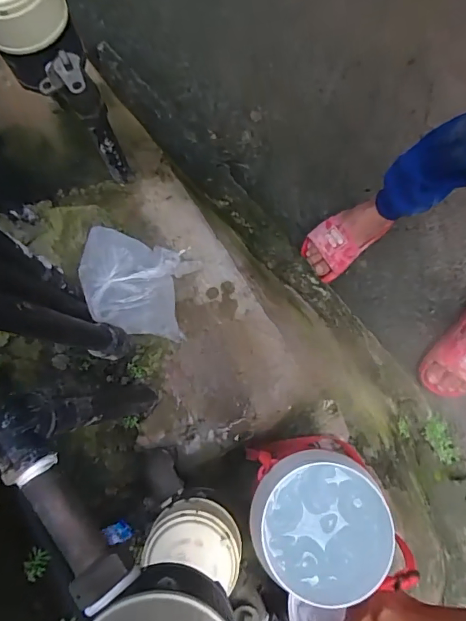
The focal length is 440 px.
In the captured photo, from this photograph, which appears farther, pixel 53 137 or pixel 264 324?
pixel 53 137

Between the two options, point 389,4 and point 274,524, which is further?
point 389,4

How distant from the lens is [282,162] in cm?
101.1

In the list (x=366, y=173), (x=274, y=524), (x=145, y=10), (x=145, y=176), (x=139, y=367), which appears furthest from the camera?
(x=145, y=10)

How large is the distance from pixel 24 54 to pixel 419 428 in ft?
2.538

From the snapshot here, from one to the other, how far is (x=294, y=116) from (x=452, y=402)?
736 mm

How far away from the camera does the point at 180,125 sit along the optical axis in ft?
3.116

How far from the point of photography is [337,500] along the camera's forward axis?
39.1 centimetres

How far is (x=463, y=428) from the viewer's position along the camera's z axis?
0.872 metres

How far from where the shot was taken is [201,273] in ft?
1.887

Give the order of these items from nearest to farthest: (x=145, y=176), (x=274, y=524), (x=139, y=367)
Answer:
(x=274, y=524) < (x=139, y=367) < (x=145, y=176)

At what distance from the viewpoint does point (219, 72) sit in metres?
1.068

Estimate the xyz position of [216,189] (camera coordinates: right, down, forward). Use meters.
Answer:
(-0.032, -0.241, 0.871)

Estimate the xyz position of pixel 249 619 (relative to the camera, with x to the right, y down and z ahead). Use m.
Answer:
(0.015, 0.276, 0.391)

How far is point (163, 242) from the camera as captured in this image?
0.584m

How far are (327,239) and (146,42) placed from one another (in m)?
0.737

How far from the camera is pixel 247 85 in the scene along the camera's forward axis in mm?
1074

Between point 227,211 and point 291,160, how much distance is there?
0.266m

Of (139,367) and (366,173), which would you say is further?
(366,173)

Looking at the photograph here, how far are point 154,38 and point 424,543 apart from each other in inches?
50.00

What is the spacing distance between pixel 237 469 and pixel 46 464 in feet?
1.068

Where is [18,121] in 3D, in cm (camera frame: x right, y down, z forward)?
(-31.7, -28.0, 64.6)

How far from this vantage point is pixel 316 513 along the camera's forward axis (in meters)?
0.387
